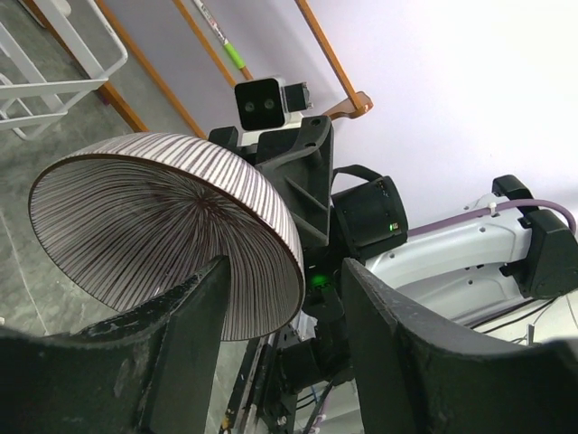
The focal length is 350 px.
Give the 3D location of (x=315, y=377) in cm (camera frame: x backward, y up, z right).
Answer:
(-49.5, -22.2, 3.9)

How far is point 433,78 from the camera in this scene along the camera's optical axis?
63.3 cm

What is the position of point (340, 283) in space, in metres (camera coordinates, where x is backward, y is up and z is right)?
(-0.351, -0.064, 0.051)

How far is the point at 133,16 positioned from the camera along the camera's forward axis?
58.5cm

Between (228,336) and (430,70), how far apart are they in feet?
2.056

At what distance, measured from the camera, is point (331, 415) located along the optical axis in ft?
3.197

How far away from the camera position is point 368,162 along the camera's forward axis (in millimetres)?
704

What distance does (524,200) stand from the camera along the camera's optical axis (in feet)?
1.187

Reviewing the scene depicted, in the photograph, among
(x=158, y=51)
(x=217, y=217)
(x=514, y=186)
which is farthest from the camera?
(x=158, y=51)

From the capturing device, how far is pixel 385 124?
2.208ft

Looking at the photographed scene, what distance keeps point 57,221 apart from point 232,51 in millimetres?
503

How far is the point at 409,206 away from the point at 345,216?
45.8 cm

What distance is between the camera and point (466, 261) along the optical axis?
0.366 metres

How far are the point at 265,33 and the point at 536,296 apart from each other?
1.888ft

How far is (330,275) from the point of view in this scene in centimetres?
35.4

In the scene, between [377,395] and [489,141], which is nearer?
[377,395]

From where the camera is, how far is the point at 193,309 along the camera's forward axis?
96 mm

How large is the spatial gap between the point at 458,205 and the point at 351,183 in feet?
0.748

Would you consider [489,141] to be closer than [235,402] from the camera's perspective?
No

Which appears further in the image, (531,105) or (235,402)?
(531,105)

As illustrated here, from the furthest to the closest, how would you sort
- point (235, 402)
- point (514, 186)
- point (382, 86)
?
point (382, 86) → point (235, 402) → point (514, 186)

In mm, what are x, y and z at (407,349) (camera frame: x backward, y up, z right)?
(-73, -27, 25)

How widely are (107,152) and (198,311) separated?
0.057 m
